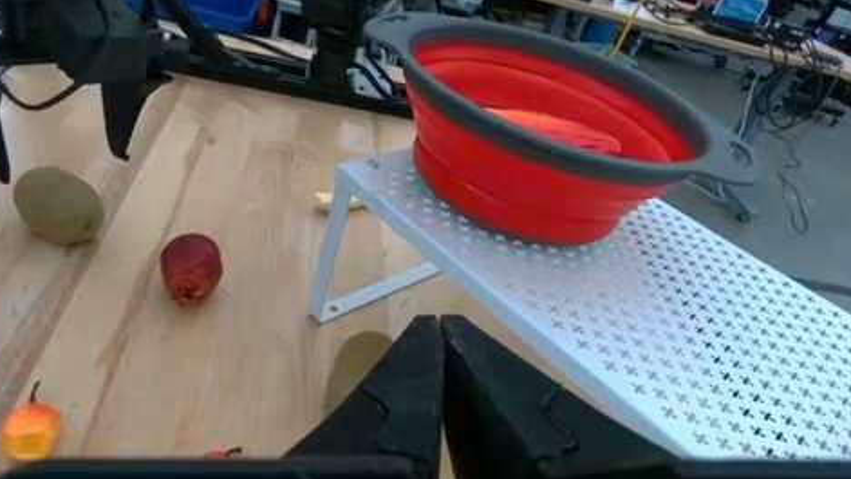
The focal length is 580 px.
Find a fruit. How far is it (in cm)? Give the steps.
Location: (190, 270)
Edge pixels: (185, 236), (198, 300)
Span in pixels = √((198 - 185)² + (300 - 236)²) = 65 px
Actual span ≈ 4.7 cm
Depth = focal length × actual span / span in pixels = 580 × 4.7 / 65 = 41.9 cm
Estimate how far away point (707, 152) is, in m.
0.32
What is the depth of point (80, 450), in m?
0.33
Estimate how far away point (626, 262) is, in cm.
36.2
